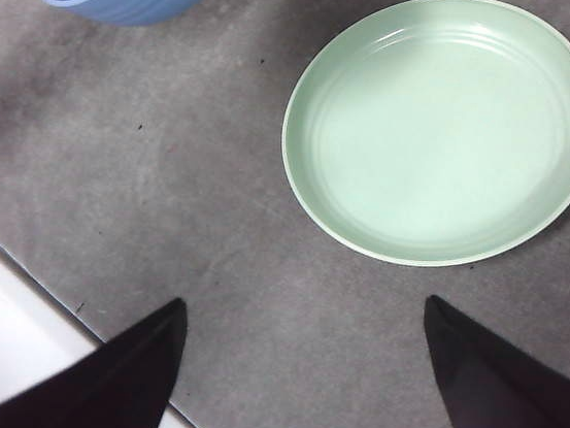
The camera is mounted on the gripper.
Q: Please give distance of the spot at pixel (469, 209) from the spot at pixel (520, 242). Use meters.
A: ~0.041 m
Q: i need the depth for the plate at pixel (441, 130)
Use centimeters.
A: ~32.0 cm
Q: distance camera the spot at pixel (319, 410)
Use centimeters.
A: ~28.6 cm
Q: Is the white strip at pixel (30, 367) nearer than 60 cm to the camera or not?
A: yes
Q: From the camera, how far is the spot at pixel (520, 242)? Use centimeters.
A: ~26.2 cm
